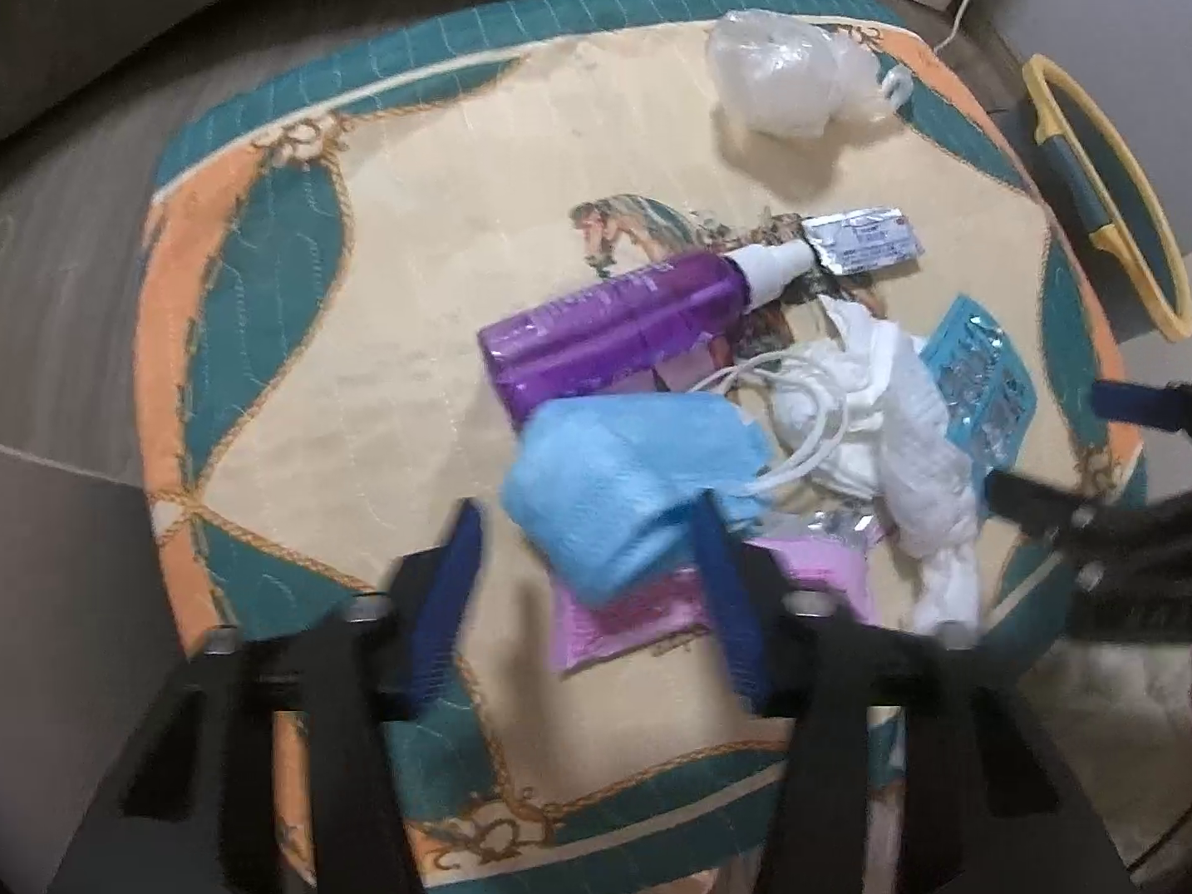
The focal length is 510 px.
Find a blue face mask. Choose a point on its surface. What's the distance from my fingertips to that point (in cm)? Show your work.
Where the fingertips would meet: at (589, 515), depth ≈ 13.1 cm
Blue face mask: at (605, 479), depth ≈ 12.3 cm
Forward = object depth - fingertip depth = 12.3 - 13.1 = -0.8 cm
Right of the fingertips ≈ 0.4 cm
Down from the fingertips ≈ -1.1 cm
Distance = √(forward² + right² + down²) = √((-0.8)² + 0.4² + (-1.1)²) = 1.4 cm
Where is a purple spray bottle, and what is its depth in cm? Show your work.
Pixel: (578, 344)
Opposite edges: (633, 271), (669, 357)
Size in pixels = √((669 - 633)² + (357 - 271)²) = 93 px
Real size ≈ 3.0 cm
Distance = focal length × real size / size in pixels = 510 × 3.0 / 93 = 16.5 cm
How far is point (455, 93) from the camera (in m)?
0.204
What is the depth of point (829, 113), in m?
0.217
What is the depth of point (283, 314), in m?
0.174
